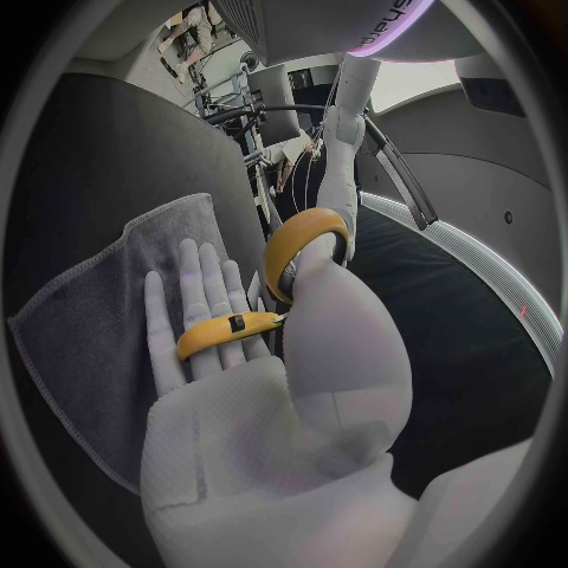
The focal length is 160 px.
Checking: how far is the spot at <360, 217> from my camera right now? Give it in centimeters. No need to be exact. 231 cm
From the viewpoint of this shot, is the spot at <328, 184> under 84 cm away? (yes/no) Yes
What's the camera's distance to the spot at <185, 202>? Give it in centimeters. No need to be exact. 20 cm
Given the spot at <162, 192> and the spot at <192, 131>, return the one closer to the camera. The spot at <162, 192>
